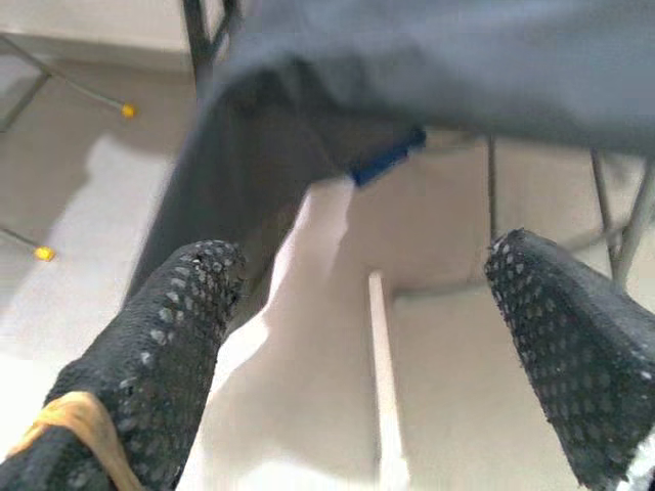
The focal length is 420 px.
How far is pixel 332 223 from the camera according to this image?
35.55 inches

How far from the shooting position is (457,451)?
0.676 meters

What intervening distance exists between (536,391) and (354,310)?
2.402 ft

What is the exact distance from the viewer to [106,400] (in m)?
0.058

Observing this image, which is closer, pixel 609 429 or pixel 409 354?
pixel 609 429

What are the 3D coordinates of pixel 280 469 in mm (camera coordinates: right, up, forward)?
(-78, -374, 668)

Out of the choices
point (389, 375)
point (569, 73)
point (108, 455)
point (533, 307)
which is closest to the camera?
point (108, 455)

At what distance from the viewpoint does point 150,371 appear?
0.060m

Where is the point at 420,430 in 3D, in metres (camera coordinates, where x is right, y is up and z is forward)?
(0.153, -0.322, 0.693)

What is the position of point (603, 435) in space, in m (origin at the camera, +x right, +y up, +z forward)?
(0.042, -0.030, 0.063)

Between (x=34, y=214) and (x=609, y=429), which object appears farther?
(x=34, y=214)

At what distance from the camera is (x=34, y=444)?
0.055 meters

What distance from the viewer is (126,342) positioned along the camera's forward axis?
0.203 feet

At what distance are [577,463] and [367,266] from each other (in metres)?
0.782

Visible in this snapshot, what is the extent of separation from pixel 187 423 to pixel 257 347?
0.734 metres

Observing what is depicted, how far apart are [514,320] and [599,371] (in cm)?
2.6

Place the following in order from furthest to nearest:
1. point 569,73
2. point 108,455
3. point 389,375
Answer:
point 389,375 > point 569,73 > point 108,455

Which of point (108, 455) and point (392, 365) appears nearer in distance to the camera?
point (108, 455)

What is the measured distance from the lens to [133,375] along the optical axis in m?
0.059

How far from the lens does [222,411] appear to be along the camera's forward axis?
28.18 inches

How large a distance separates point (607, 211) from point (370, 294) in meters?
0.552

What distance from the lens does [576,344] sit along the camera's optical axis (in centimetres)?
6.7
